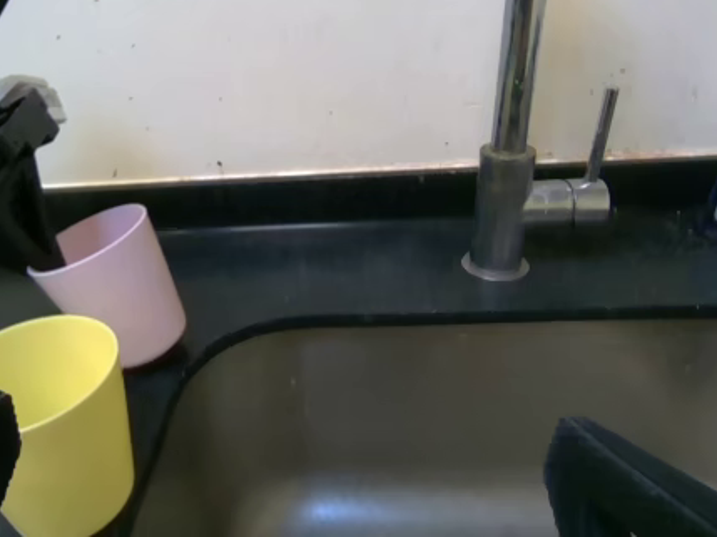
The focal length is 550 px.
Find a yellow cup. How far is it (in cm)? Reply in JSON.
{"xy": [44, 360], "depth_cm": 26.8}
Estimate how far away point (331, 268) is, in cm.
43.7
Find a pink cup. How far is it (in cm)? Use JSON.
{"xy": [111, 286], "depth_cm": 29.9}
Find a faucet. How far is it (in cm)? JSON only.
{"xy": [520, 201], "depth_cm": 38.3}
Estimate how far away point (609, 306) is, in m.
0.369
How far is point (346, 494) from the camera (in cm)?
40.9
